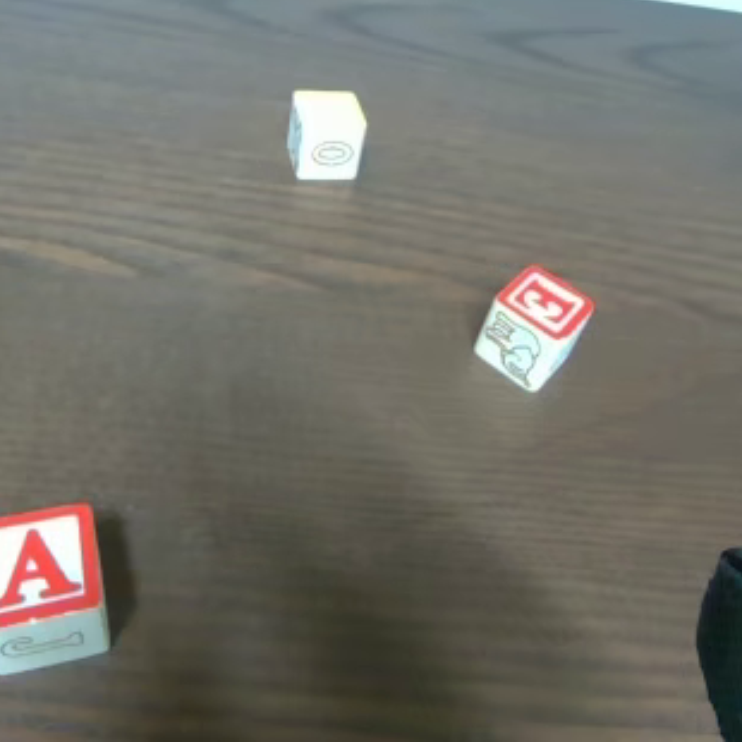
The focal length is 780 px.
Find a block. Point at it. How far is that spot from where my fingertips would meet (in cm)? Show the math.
Where the fingertips would meet: pixel (330, 587), depth ≈ 9.5 cm
Block: pixel (37, 546), depth ≈ 19.9 cm
Forward = object depth - fingertip depth = 19.9 - 9.5 = 10.4 cm
Right of the fingertips ≈ -7.7 cm
Down from the fingertips ≈ 2.7 cm
Straight-line distance = √(forward² + right² + down²) = √(10.4² + (-7.7)² + 2.7²) = 13.2 cm
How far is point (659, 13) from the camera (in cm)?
58.3
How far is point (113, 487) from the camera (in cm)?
24.7
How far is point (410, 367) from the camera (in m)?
0.301
